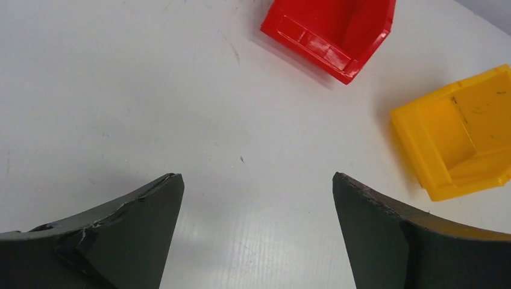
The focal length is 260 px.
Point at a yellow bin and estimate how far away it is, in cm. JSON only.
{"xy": [453, 126], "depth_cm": 39.0}
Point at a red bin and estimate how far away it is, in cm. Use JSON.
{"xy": [334, 30], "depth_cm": 35.8}
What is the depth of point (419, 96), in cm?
38.8
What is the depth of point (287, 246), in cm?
25.9
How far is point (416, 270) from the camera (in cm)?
6.9
